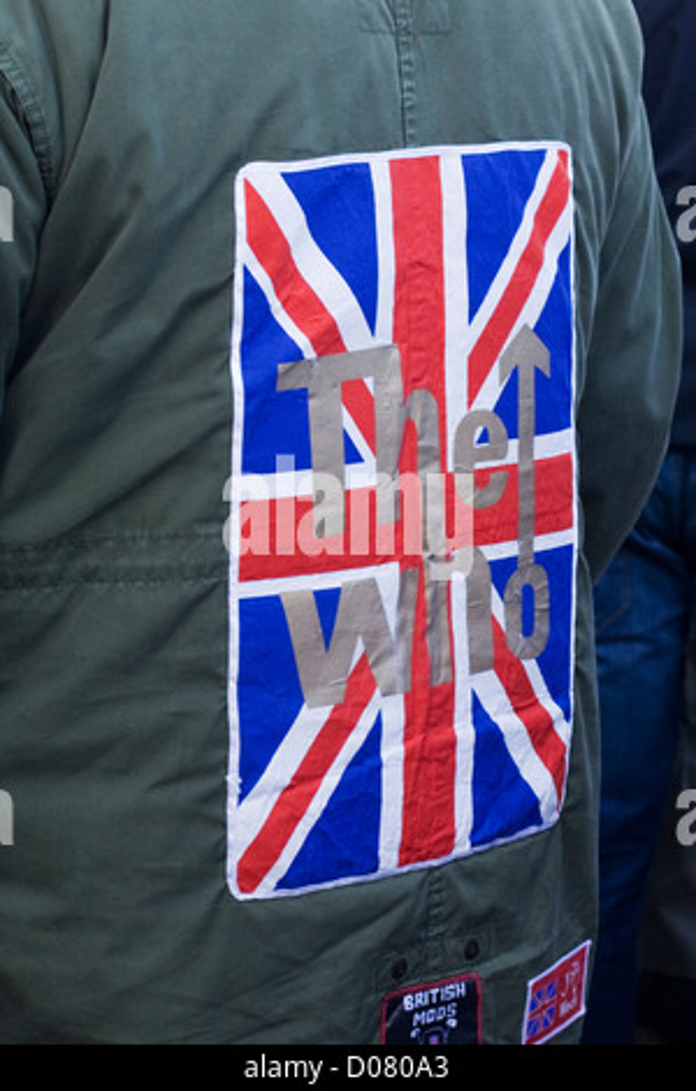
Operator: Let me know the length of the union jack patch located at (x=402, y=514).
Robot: 1.7 ft
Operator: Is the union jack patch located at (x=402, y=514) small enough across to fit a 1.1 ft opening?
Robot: Yes
